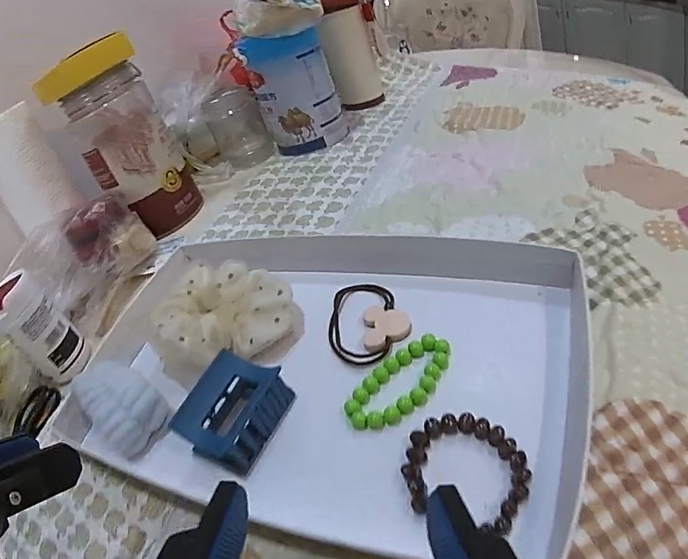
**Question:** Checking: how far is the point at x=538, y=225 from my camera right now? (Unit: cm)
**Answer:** around 35.2 cm

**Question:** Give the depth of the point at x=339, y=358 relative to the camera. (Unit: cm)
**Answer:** around 28.8 cm

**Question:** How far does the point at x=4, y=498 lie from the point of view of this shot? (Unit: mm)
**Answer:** around 107 mm

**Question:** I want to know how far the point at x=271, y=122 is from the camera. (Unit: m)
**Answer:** around 0.563 m

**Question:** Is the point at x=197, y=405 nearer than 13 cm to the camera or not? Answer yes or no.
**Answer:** no

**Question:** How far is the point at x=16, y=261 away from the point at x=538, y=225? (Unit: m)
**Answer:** around 0.489 m

